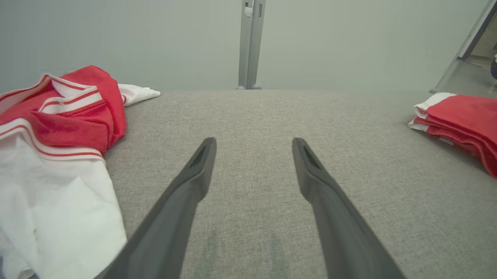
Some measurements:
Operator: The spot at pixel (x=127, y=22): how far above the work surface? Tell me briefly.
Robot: Its height is 51 mm.
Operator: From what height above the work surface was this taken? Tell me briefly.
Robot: The camera is at 157 mm.
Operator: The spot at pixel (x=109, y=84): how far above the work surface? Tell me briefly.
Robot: Its height is 36 mm.
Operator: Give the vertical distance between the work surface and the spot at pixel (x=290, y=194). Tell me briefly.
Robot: Its height is 0 mm.
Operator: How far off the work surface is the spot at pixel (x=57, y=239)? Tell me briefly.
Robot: Its height is 15 mm.
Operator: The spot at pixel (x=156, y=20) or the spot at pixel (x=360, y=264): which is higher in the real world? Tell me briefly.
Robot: It's the spot at pixel (x=360, y=264).
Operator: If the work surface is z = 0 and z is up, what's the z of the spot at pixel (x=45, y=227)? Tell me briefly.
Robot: It's 19 mm up.
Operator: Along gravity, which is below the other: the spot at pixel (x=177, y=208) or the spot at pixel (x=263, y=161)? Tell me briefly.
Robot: It's the spot at pixel (x=263, y=161).
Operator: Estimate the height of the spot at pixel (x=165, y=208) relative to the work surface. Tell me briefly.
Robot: It's 95 mm up.
